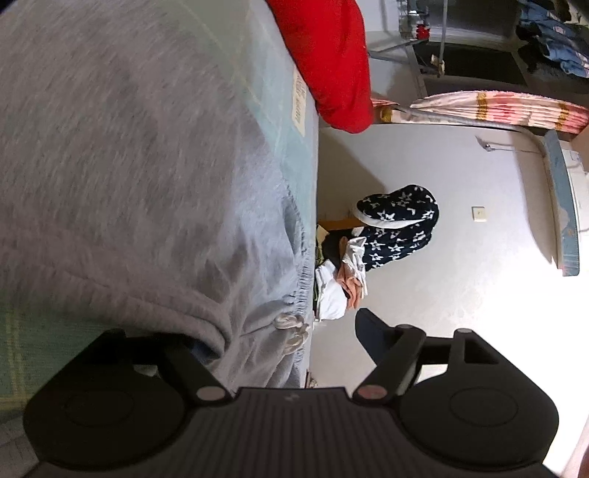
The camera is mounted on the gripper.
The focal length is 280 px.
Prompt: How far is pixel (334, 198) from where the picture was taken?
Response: 175.7 centimetres from the camera.

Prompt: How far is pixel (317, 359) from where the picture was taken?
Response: 159.6 centimetres from the camera.

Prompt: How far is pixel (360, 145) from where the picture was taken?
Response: 178.2 centimetres from the camera.

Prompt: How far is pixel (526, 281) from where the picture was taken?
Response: 126.6 centimetres from the camera.

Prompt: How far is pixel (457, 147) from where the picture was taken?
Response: 155.9 centimetres from the camera.

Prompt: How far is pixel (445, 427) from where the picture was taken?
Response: 4.3 centimetres from the camera.

